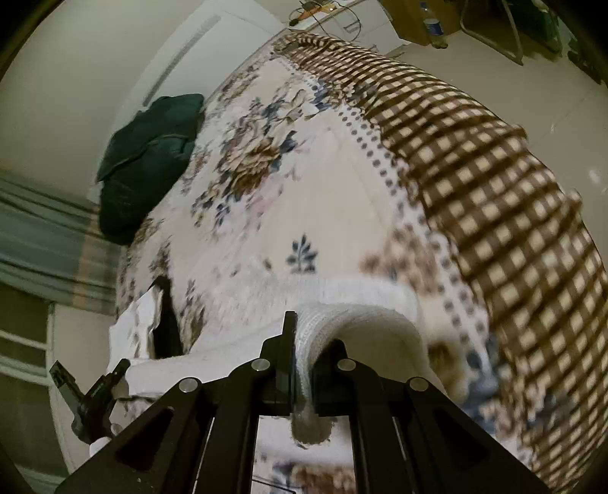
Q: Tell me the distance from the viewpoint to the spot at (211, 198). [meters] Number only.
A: 0.607
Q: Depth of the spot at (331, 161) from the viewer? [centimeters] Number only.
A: 36.4
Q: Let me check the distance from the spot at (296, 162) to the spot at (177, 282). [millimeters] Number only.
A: 472
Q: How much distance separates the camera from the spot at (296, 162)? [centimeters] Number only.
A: 42.2
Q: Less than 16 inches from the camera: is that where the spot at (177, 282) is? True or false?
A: false
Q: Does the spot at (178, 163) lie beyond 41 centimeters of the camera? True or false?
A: true
